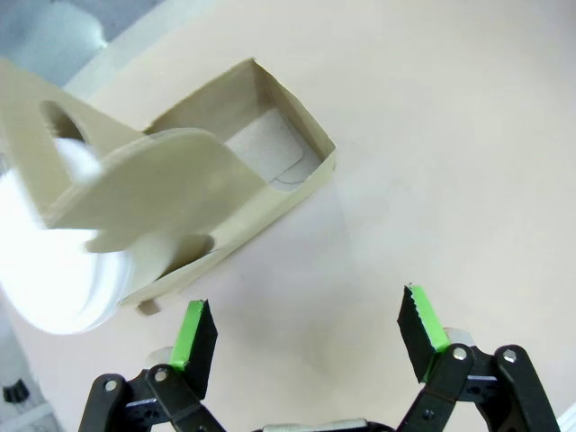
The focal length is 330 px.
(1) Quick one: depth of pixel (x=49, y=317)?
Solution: ~0.118 m
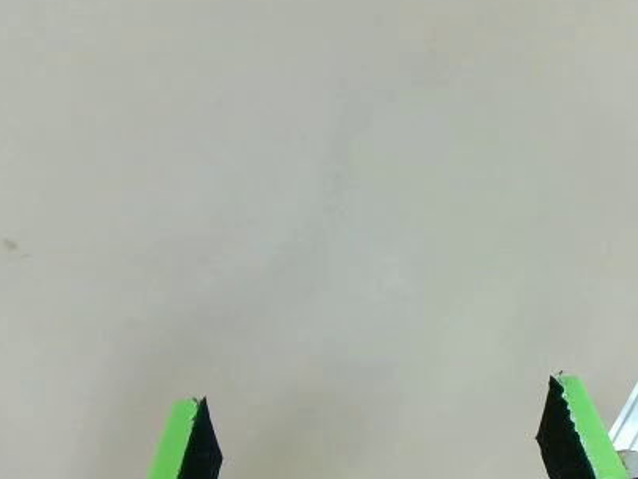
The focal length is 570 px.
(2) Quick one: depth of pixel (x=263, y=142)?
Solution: ~0.372 m
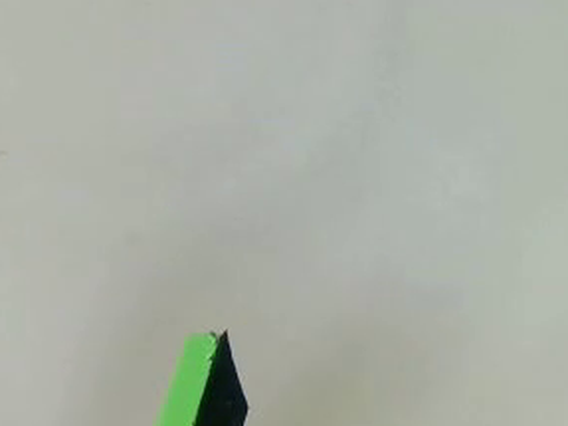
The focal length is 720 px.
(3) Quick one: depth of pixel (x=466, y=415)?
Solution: ~0.372 m
